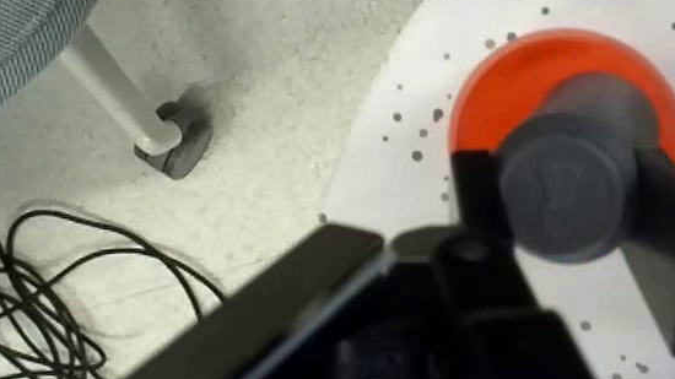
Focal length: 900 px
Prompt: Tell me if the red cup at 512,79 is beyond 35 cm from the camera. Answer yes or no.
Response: no

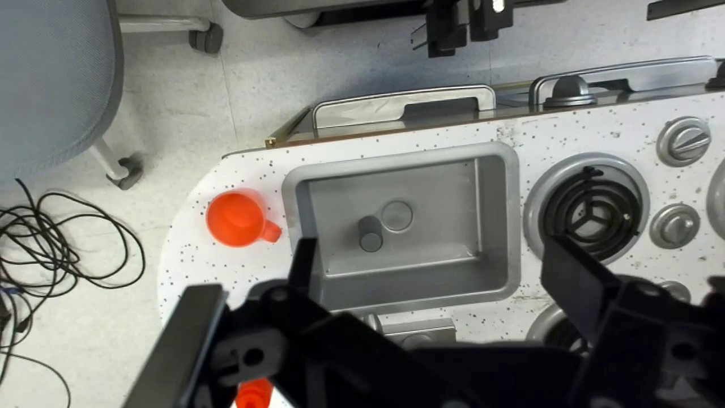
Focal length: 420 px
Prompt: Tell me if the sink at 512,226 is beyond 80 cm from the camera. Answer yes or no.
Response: no

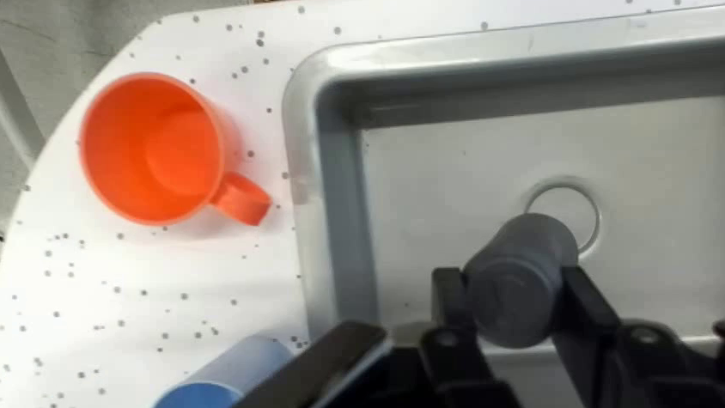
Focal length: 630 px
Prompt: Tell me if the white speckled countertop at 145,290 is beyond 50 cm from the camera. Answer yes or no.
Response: no

